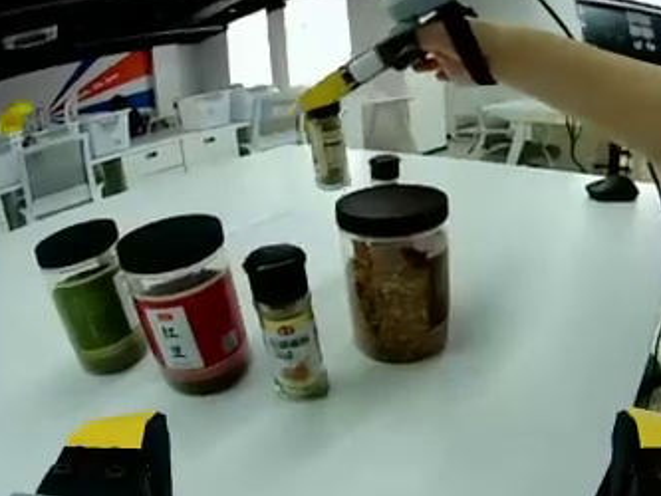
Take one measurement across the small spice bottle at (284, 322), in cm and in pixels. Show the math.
True size ≈ 3.3 cm
Endpoints: (263, 327), (312, 317)
Size in the image = √((312 − 263)² + (327 − 317)²) = 50 px
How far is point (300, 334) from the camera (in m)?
0.264
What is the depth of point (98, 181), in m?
2.044
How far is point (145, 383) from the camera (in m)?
0.292
